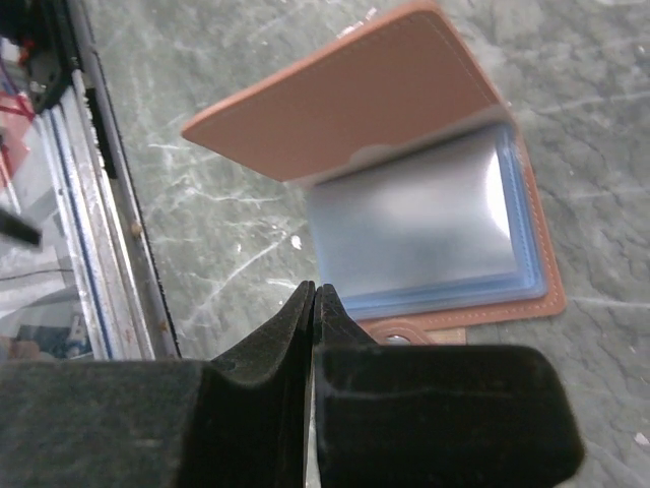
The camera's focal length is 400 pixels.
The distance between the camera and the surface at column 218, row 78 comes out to 26 centimetres.
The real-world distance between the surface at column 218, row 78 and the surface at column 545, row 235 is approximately 21 centimetres.
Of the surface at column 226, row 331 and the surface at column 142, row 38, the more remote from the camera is the surface at column 142, row 38.
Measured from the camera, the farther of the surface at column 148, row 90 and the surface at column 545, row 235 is the surface at column 148, row 90.
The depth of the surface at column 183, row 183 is 28 centimetres.
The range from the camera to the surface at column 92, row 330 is 36 centimetres.
